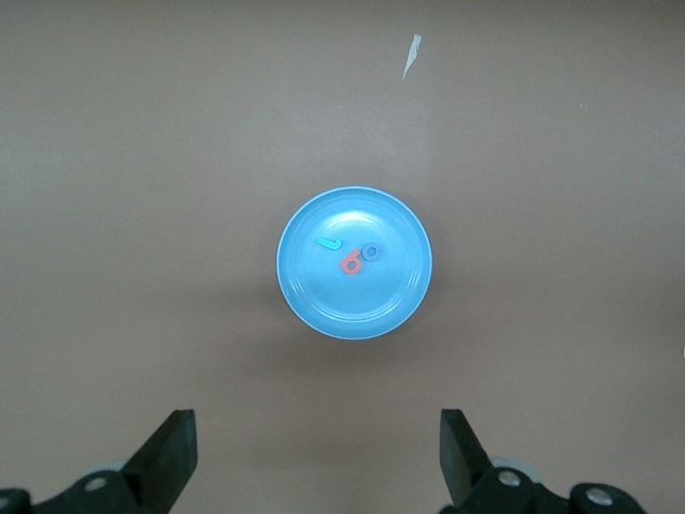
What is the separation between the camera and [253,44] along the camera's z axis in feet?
1.682

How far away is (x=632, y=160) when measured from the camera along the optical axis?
0.540 meters

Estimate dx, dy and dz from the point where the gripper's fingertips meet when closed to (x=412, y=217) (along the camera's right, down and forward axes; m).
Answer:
(0.094, -0.117, 0.358)

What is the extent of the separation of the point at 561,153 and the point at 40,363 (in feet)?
2.478

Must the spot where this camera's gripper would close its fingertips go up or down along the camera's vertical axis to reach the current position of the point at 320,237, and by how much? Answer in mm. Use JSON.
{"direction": "up", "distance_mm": 94}

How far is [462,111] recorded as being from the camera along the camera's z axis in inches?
20.79

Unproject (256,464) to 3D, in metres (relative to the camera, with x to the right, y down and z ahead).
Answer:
(-0.128, 0.290, 0.590)

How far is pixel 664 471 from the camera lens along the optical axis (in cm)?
60.4

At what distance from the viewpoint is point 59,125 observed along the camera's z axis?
0.522m

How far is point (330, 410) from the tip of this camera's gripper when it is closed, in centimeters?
44.1

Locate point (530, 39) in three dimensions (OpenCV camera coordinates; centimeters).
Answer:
(23.2, -28.0, 51.7)

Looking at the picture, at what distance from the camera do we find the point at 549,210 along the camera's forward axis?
54.8 centimetres

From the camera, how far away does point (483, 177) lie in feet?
1.772

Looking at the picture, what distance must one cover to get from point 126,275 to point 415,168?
16.02 inches

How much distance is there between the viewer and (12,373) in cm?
56.5

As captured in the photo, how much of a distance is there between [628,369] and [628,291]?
11.3 centimetres

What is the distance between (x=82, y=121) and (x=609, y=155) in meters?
0.681

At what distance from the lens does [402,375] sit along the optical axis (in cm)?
57.5

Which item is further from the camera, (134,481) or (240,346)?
(240,346)

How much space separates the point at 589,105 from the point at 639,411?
435 millimetres

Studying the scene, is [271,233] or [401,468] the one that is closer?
[271,233]

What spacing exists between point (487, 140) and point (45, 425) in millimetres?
718

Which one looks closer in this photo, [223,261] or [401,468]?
[223,261]

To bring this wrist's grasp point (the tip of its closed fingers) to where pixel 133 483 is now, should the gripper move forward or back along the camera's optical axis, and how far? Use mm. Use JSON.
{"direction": "back", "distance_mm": 53}

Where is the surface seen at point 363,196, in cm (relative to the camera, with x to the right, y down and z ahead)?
(2.2, -8.3, 52.6)
